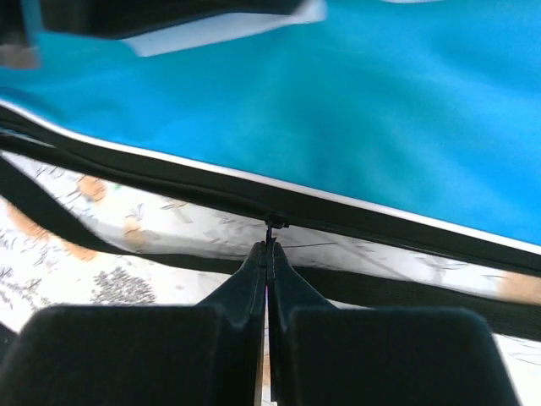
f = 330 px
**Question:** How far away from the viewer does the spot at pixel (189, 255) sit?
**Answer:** 186 mm.

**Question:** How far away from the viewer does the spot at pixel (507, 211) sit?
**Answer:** 127 mm.

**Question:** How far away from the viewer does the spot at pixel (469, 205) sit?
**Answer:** 130 mm.

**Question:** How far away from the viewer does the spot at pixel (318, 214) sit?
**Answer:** 151 mm.

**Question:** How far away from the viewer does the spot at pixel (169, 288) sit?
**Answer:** 197 mm.

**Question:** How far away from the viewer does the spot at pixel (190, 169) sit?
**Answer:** 161 mm.

